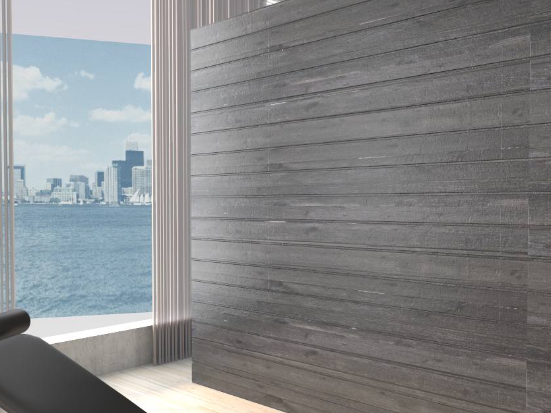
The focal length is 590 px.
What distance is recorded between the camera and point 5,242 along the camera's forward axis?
3.18m

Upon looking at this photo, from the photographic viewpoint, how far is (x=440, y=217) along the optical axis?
8.05 ft

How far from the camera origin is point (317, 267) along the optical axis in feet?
9.50

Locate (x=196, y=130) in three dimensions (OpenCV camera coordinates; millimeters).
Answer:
(-470, -454, 3510)

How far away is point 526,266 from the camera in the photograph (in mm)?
2216

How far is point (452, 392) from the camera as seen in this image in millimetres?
2416

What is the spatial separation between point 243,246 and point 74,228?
29.7 metres

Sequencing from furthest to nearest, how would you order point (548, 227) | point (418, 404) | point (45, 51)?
point (45, 51) → point (418, 404) → point (548, 227)

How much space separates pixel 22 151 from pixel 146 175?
6.41 meters

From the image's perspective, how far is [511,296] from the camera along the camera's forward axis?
226 centimetres

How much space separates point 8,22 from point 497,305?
9.37 feet

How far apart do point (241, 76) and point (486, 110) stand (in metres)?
1.42

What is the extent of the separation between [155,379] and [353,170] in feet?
6.17

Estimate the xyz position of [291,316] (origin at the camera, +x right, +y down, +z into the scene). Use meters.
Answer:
(0.08, 0.57, 3.01)

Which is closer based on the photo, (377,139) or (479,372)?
(479,372)

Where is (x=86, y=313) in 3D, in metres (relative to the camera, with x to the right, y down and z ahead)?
(-10.14, 5.72, 31.15)

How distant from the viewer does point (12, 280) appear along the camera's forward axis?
321 centimetres

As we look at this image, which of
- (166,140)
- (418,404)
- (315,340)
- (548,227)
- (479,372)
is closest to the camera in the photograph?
(548,227)

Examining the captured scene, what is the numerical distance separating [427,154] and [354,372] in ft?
3.52

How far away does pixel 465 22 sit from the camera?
7.81ft

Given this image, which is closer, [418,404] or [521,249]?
[521,249]

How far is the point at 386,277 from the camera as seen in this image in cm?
263

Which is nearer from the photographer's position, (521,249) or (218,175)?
(521,249)
